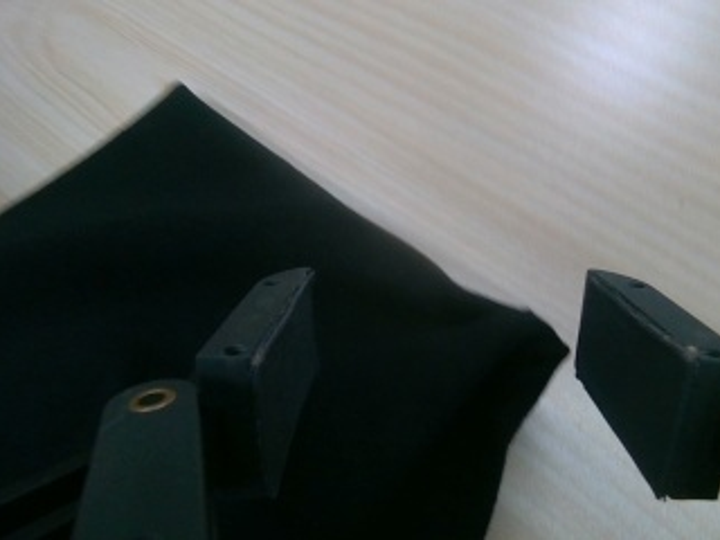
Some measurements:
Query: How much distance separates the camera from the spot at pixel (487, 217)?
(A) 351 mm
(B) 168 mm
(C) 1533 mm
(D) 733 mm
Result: B
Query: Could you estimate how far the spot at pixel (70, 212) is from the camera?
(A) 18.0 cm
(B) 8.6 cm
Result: A
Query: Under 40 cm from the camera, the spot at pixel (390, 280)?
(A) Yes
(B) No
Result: A
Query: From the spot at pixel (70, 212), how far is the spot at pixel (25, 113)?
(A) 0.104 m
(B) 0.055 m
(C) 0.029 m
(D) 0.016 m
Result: B
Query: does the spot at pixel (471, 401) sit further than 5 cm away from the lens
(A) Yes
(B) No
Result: A
